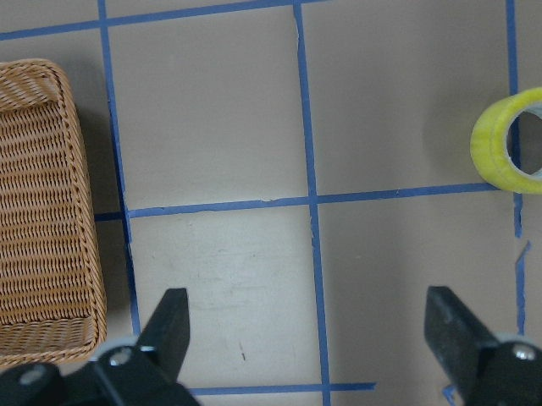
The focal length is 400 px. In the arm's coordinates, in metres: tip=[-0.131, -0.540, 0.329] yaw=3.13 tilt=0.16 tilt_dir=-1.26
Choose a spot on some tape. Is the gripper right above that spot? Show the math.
Tape: pixel (492, 160)
Spot straight below the gripper: (307, 219)
Gap right in the picture ≈ 0.194 m
Gap up in the picture ≈ 0.066 m
Picture right, in the arm's axes = (cos(yaw), sin(yaw)) = (cos(3.13), sin(3.13)) = (-1.000, 0.012)
Picture up, in the arm's axes = (-sin(yaw), cos(yaw)) = (-0.012, -1.000)
Move = gap right × picture right + gap up × picture up = 0.194 × (-1.000, 0.012) + 0.066 × (-0.012, -1.000) = (-0.195, -0.064) m
Goal = tip + move = (-0.131, -0.540) + (-0.195, -0.064) = (-0.326, -0.604) m
Distance to move = √((-0.195)² + (-0.064)²) = 0.205 m
Lined up (within 0.02 m)? 0.205 ≥ 0.02, so no
